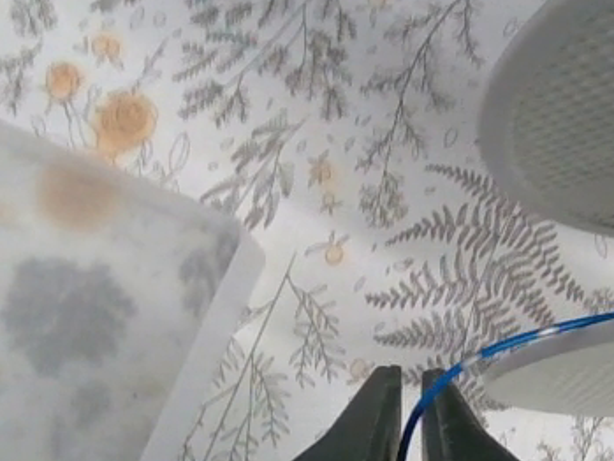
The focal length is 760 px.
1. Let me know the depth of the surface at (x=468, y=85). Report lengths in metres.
About 0.384 m
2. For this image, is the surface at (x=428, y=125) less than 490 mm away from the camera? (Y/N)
Y
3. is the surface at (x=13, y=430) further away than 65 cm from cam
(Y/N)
N
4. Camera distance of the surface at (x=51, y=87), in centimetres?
About 40.6 cm
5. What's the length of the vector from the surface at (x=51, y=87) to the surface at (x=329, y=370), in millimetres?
About 199 mm
